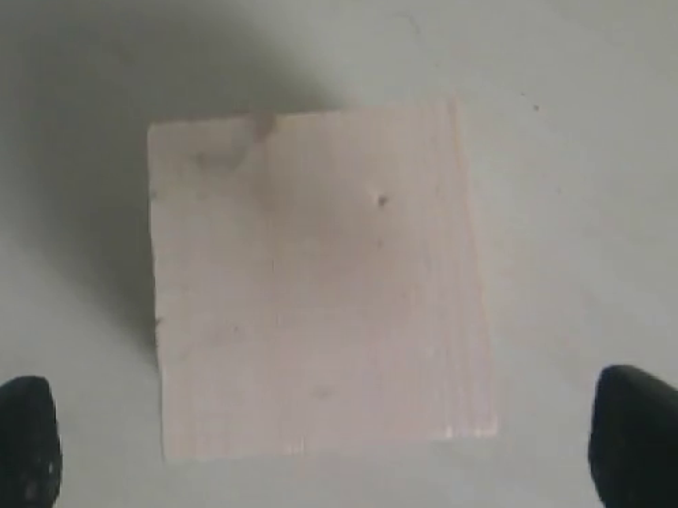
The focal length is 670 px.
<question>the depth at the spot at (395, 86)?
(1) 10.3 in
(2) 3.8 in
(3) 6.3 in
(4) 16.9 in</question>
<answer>(1) 10.3 in</answer>
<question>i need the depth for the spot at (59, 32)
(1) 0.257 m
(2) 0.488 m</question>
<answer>(1) 0.257 m</answer>
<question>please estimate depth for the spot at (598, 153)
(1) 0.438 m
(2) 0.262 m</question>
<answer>(2) 0.262 m</answer>
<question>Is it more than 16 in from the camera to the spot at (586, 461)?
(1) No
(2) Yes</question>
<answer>(1) No</answer>
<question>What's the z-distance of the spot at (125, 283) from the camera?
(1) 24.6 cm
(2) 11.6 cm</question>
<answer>(1) 24.6 cm</answer>
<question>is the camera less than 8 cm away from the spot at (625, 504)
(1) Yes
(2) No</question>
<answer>(2) No</answer>
